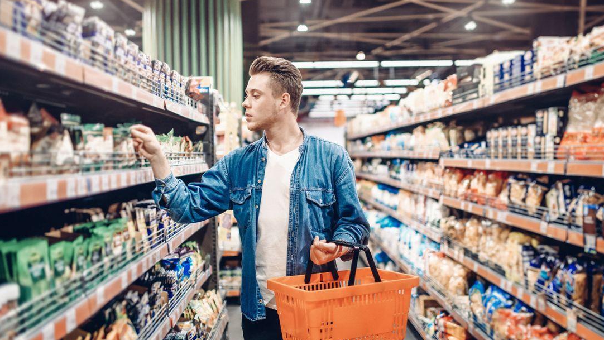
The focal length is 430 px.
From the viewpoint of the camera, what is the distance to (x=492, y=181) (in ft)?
10.4

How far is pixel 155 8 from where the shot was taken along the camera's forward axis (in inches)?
183

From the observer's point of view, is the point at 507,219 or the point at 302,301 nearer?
the point at 302,301

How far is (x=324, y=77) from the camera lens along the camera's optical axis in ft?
48.2

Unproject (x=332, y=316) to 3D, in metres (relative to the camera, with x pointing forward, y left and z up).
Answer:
(1.54, -0.11, -0.52)

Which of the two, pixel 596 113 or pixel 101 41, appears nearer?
pixel 101 41

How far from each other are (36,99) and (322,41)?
30.2ft

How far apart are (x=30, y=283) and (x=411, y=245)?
411cm

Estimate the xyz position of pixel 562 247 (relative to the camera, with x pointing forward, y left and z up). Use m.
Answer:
(2.72, -1.64, -0.49)

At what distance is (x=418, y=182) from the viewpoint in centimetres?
464

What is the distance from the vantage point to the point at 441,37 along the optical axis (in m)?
10.1

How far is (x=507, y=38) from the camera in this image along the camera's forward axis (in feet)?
32.5

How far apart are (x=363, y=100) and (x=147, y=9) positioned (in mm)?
13871

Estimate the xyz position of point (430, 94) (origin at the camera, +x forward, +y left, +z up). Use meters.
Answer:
(4.33, -1.29, 0.76)

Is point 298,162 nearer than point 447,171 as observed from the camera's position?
Yes

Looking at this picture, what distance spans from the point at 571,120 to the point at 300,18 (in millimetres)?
6071

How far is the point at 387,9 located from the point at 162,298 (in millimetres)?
7547

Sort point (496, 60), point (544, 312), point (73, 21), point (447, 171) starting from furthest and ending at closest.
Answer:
point (447, 171)
point (496, 60)
point (544, 312)
point (73, 21)

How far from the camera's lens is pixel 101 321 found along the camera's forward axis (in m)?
1.73

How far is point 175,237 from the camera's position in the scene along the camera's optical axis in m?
2.28

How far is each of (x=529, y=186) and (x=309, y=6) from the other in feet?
21.0

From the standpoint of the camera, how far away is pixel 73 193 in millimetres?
1223

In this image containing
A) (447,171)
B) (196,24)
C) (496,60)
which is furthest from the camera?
(196,24)
